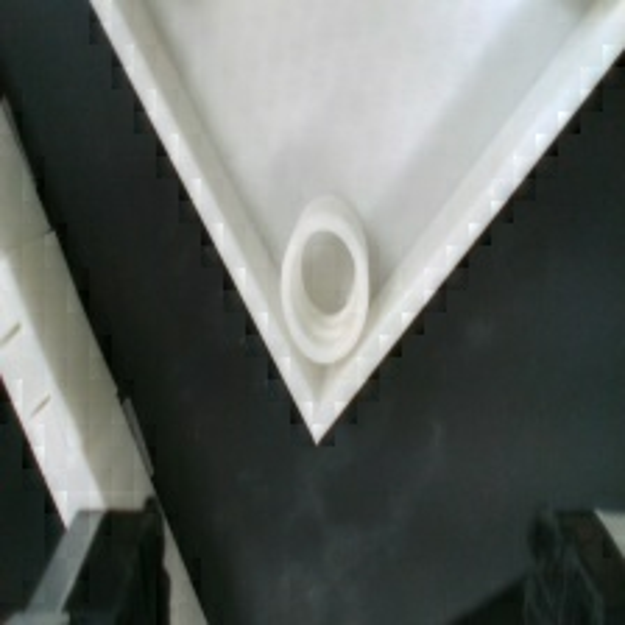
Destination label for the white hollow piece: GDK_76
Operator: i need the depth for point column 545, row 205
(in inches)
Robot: Depth: 7.0 in.
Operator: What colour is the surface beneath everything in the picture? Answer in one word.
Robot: Black
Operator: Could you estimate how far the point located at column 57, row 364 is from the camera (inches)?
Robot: Close to 7.2 in.
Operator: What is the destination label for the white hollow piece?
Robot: GDK_76
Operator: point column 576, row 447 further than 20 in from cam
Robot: no
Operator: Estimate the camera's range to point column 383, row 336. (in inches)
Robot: Roughly 6.4 in.
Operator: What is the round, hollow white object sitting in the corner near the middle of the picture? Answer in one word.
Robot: Ring
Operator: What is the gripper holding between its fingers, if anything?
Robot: Nothing, it is empty
